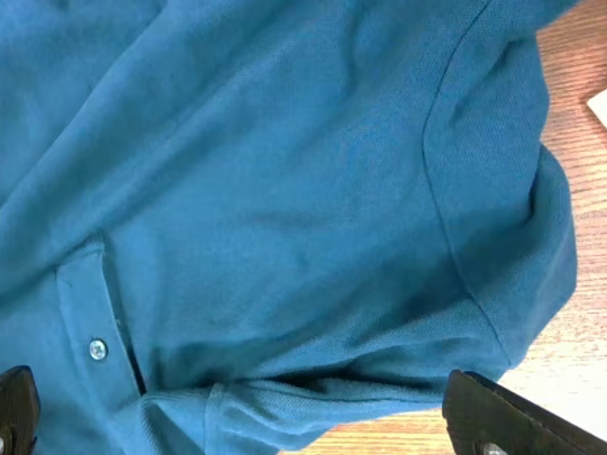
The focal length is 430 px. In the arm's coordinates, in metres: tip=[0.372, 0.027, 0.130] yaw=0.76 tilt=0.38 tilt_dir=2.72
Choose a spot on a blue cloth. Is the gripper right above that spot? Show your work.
Blue cloth: pixel (232, 185)
Going straight down, the gripper lands at: (287, 283)
Error right in the picture ≈ -0.030 m
Error up in the picture ≈ 0.051 m
Picture right, in the arm's axes = (cos(yaw), sin(yaw)) = (cos(0.76), sin(0.76)) = (0.725, 0.689)
Picture up, in the arm's axes = (-sin(yaw), cos(yaw)) = (-0.689, 0.725)
Move = error right × picture right + error up × picture up = -0.030 × (0.725, 0.689) + 0.051 × (-0.689, 0.725) = (-0.057, 0.016) m
New position = tip + move = (0.372, 0.027) + (-0.057, 0.016) = (0.315, 0.043) m
Distance to move = √((-0.057)² + 0.016²) = 0.059 m
Lined up (within 0.02 m)? 0.059 ≥ 0.02, so no
